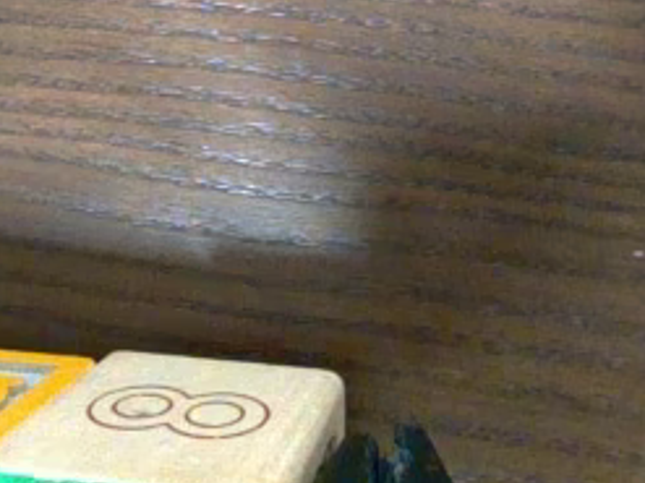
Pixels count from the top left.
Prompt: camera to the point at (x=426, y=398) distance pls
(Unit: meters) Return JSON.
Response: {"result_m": 0.109}

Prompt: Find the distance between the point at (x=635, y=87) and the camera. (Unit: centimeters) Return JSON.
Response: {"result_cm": 10.2}

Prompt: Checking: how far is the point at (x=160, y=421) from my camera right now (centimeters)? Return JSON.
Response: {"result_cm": 9.1}

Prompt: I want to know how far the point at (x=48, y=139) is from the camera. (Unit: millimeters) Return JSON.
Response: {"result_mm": 114}

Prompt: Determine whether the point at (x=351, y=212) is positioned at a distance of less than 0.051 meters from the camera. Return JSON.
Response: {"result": false}

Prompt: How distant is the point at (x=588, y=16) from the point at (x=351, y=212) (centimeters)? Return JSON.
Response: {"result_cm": 3.8}

